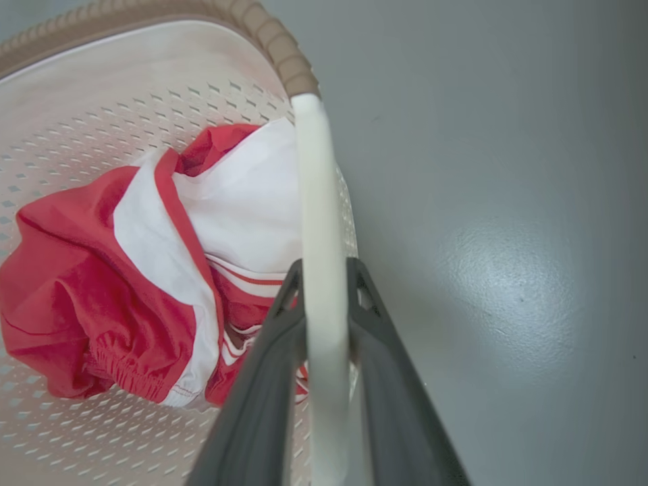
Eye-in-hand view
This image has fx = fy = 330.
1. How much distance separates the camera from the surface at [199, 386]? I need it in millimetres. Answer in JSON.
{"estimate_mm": 197}
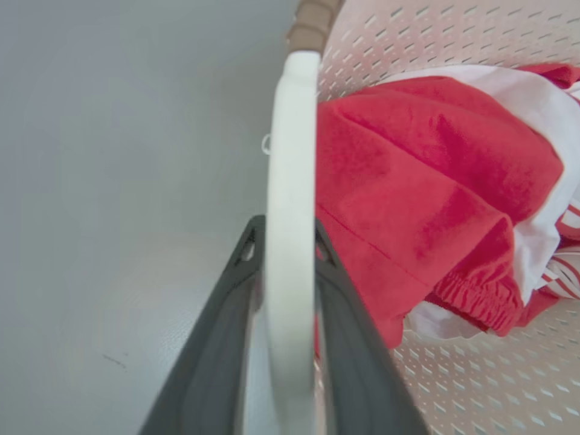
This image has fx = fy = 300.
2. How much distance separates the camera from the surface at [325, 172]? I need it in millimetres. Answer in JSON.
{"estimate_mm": 132}
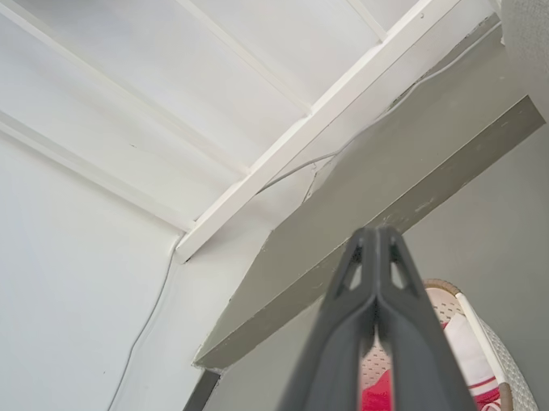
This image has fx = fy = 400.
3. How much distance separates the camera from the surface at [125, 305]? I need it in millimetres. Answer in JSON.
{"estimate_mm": 942}
